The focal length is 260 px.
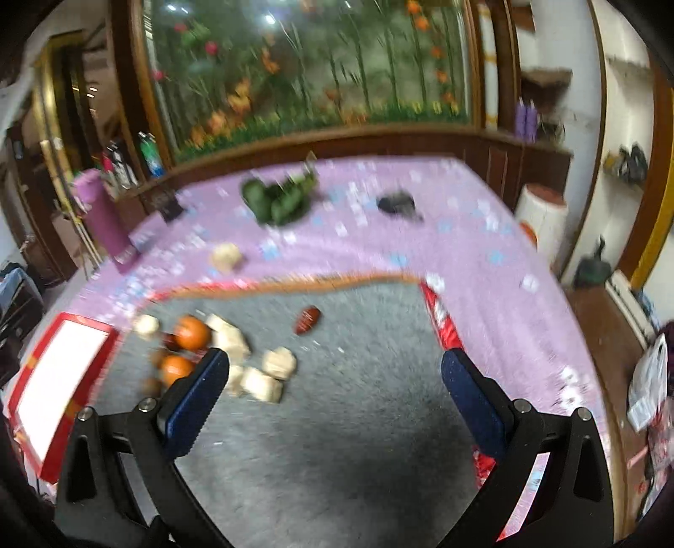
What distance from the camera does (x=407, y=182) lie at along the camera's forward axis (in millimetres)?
476

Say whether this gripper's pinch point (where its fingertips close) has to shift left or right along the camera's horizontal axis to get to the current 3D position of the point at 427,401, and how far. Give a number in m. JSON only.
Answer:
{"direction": "right", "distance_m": 0.070}

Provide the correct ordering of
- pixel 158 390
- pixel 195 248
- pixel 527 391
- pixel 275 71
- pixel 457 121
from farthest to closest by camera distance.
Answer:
pixel 457 121 → pixel 275 71 → pixel 195 248 → pixel 158 390 → pixel 527 391

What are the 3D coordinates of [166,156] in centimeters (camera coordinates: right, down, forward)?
(-100.8, -72.9, 119.3)

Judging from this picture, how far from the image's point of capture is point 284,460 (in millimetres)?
151

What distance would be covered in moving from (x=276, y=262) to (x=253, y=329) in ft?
0.363

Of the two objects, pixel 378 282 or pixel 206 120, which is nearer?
pixel 378 282

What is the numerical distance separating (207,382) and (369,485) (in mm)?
131

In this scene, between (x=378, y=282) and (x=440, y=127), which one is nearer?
(x=378, y=282)

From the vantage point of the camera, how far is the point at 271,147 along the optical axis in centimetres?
117.2

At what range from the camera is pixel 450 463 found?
0.131 m

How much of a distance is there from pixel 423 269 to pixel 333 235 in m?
0.140

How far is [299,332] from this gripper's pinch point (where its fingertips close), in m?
0.112

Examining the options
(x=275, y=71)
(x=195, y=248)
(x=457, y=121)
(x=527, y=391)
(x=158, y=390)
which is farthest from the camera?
(x=457, y=121)

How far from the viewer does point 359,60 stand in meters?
0.942

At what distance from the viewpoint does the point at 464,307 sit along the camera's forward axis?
238mm

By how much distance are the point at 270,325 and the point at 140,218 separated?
1621 millimetres

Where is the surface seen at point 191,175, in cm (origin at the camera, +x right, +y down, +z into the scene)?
(-83.1, -59.7, 126.4)

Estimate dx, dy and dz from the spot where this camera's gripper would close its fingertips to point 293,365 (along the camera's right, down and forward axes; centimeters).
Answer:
(-3.5, 3.6, 7.7)

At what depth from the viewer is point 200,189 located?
677mm

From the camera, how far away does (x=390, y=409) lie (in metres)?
0.174

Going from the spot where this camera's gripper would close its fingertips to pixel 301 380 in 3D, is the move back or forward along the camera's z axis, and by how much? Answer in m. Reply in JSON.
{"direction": "forward", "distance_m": 0.074}

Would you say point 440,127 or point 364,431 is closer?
point 364,431

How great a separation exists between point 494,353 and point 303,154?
1.251 metres

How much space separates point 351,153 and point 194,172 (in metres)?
0.896

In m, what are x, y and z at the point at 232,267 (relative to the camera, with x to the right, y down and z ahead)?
(-0.136, -0.015, 0.330)

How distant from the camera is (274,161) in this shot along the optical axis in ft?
4.011
